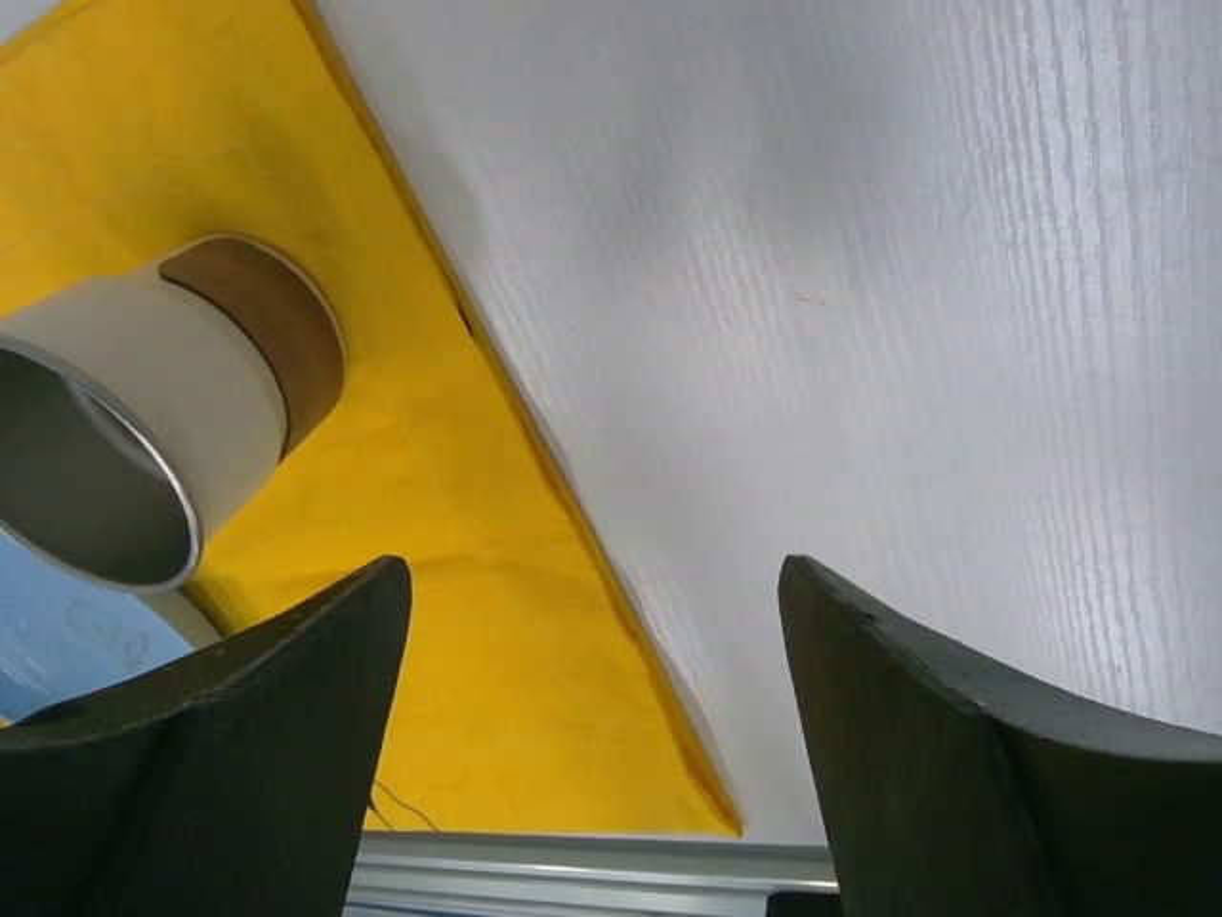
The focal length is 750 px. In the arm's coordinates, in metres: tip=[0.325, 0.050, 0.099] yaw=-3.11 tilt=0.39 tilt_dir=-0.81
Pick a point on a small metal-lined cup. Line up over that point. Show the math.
Small metal-lined cup: pixel (159, 390)
Where the gripper would land: (672, 378)
Offset right in the picture ≈ -0.106 m
Offset up in the picture ≈ 0.018 m
Picture right, in the arm's axes = (cos(yaw), sin(yaw)) = (cos(-3.11), sin(-3.11)) = (-1.000, -0.032)
Picture up, in the arm's axes = (-sin(yaw), cos(yaw)) = (0.032, -1.000)
Move = offset right × picture right + offset up × picture up = -0.106 × (-1.000, -0.032) + 0.018 × (0.032, -1.000) = (0.107, -0.015) m
New position = tip + move = (0.325, 0.050) + (0.107, -0.015) = (0.432, 0.035) m
Length of the move = √(0.107² + (-0.015)²) = 0.108 m
Lined up before the move (within 0.02 m)? 0.108 ≥ 0.02, so no
